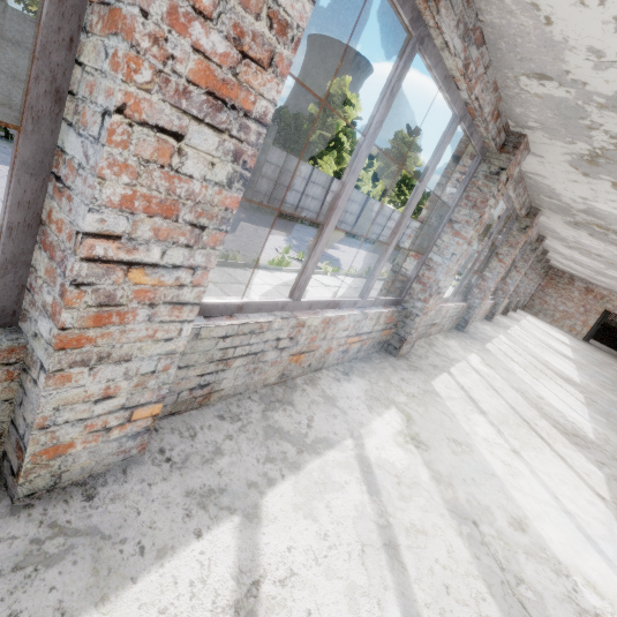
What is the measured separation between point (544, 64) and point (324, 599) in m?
3.83

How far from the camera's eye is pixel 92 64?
1118mm

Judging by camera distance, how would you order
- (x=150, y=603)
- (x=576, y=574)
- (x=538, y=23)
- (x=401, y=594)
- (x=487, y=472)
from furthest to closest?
(x=487, y=472) → (x=576, y=574) → (x=538, y=23) → (x=401, y=594) → (x=150, y=603)

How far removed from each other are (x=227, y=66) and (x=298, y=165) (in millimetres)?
23805

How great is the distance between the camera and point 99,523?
1.65 metres

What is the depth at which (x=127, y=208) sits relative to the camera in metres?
1.24

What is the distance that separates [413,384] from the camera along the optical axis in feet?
15.5

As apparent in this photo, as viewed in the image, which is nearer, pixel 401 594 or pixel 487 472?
pixel 401 594

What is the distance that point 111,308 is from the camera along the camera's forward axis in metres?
1.41

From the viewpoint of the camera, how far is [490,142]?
4172mm

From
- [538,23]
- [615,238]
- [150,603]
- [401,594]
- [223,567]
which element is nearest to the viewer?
[150,603]

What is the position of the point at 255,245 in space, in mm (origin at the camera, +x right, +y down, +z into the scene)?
(-1968, -2340, 13507)

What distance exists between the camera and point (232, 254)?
10.3m

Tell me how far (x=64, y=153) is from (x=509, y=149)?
4764mm

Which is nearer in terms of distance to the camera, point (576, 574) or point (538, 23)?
point (538, 23)

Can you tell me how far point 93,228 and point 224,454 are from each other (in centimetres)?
164

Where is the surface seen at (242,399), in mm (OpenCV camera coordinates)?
(-519, 714, 2903)

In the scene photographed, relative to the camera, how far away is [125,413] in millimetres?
1770

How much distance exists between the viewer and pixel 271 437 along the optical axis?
2656mm

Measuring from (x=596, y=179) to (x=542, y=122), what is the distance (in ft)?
5.13

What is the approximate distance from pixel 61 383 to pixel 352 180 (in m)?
2.21

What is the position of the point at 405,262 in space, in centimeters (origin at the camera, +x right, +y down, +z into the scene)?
(135, -65, 519)

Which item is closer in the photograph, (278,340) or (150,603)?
(150,603)
